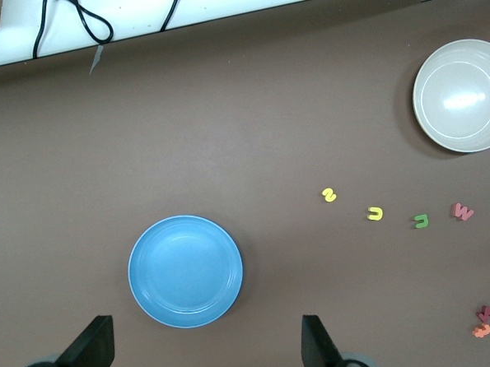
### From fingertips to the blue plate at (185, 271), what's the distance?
The gap from the gripper tips to the blue plate at (185, 271) is around 16.3 inches.

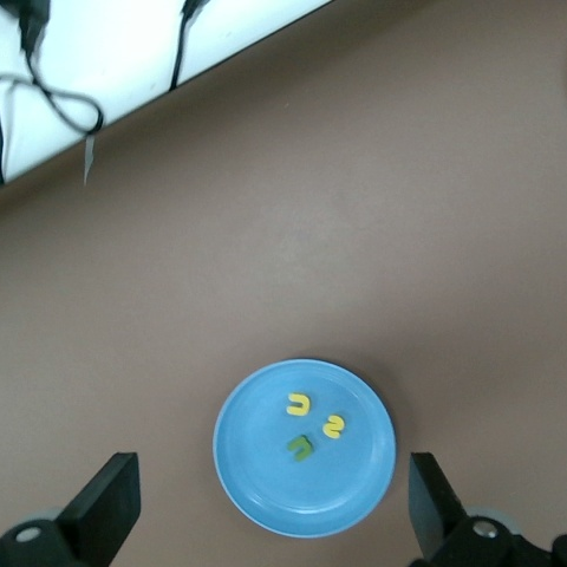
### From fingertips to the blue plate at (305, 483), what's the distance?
The gap from the gripper tips to the blue plate at (305, 483) is around 15.0 inches.

